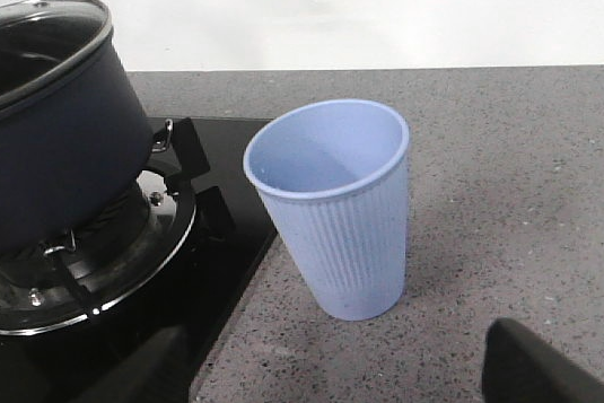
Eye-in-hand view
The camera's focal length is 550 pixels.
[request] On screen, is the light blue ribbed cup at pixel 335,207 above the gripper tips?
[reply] yes
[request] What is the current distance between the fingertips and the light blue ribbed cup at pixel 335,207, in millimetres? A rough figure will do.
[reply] 132 mm
